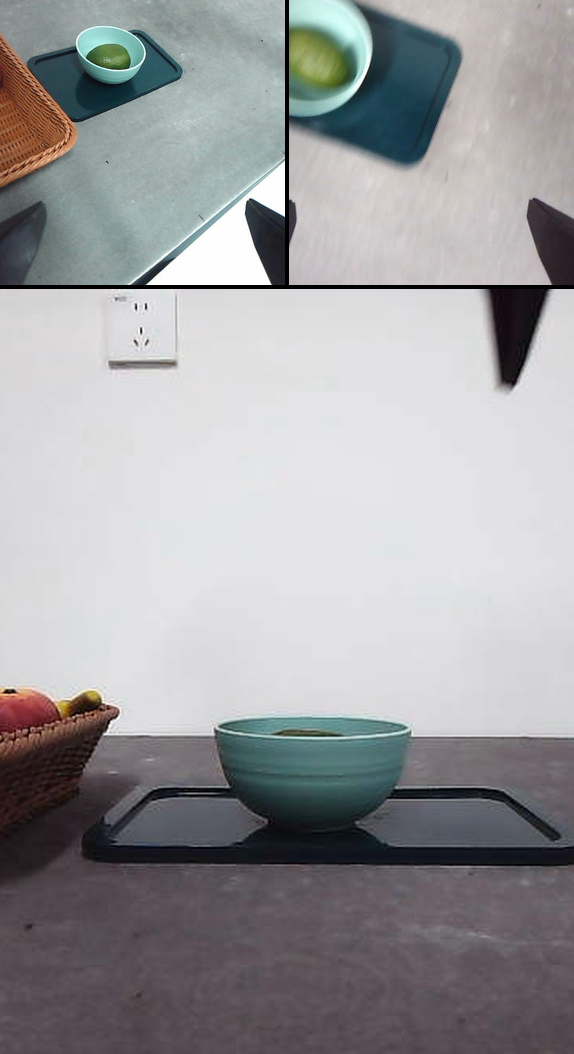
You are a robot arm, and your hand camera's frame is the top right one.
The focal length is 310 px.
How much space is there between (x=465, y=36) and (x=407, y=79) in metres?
0.09

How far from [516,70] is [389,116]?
0.16 metres

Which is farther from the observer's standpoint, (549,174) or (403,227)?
(549,174)

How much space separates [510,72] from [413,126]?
0.438ft

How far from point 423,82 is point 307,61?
0.13 metres

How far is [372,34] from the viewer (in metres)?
0.36

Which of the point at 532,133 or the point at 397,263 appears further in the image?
the point at 532,133

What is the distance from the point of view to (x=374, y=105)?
35.1 cm

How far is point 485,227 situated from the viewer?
1.173ft

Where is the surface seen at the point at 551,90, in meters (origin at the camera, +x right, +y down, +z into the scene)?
(0.142, -0.063, 0.385)

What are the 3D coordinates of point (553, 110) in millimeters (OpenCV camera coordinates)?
(143, -38, 383)

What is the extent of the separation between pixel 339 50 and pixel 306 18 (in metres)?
0.05

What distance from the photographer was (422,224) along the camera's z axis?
1.141 ft

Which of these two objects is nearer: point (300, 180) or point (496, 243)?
point (300, 180)

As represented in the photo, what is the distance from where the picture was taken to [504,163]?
1.207ft

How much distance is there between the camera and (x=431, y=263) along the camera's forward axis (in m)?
0.34

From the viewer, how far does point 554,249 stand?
106 mm

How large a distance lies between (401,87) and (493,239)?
0.648 feet

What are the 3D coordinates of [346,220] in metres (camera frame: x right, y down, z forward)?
(-0.092, 0.084, 0.337)

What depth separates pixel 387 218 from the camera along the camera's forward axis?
343 mm

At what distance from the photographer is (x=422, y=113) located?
1.170 feet
